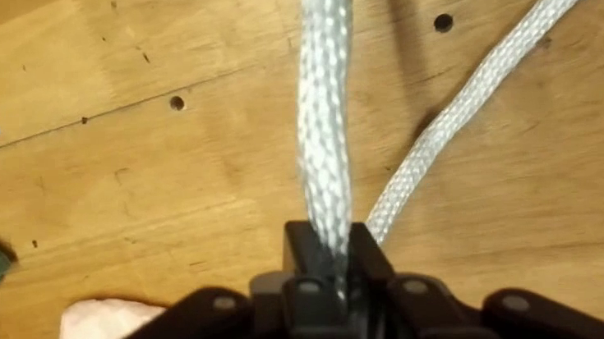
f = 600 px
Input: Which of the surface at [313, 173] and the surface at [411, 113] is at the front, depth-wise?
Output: the surface at [313, 173]
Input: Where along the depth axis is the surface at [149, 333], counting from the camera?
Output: 10.7 cm
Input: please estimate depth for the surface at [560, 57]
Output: 32.1 cm
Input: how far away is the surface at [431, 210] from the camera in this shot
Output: 36.1 cm
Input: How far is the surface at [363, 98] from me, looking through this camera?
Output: 35.0 cm
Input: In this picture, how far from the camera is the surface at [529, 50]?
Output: 32.3 cm
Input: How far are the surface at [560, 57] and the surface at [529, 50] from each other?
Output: 1.4 cm
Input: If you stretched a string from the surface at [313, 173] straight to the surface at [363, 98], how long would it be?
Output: 19.7 cm
